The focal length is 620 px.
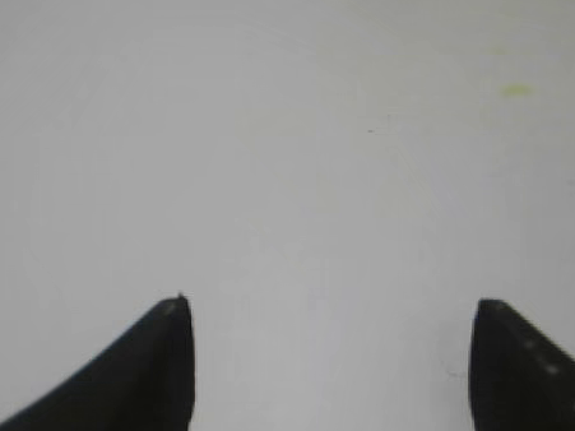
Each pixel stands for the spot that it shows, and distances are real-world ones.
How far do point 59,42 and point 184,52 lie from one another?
0.10 m

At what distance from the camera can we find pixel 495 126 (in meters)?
0.42

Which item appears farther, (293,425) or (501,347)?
(293,425)

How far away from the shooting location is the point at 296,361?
13.52 inches

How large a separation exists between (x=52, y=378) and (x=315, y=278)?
0.497 feet

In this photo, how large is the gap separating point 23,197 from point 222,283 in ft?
0.49

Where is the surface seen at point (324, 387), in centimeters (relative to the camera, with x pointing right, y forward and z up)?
(2.0, 33.5, -9.0)

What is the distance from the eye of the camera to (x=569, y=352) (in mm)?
333

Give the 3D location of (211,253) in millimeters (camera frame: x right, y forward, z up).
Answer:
(-46, 383, -23)

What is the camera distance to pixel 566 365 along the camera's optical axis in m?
0.09

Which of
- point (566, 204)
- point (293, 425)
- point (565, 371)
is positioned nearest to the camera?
point (565, 371)

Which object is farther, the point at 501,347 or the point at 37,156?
the point at 37,156

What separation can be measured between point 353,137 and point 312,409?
18.2 centimetres

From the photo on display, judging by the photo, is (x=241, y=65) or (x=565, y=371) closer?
(x=565, y=371)

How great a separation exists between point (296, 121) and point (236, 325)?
0.499 feet

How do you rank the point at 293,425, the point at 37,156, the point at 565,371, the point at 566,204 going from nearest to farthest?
the point at 565,371 < the point at 293,425 < the point at 566,204 < the point at 37,156

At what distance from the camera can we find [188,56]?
476 millimetres

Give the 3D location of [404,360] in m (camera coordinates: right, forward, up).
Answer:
(0.063, 0.338, -0.077)

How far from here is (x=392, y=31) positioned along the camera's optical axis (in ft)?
1.56

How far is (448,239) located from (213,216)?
14.6cm

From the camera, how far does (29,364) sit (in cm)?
35.6

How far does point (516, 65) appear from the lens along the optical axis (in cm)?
44.6

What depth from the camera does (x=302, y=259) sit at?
1.233 ft
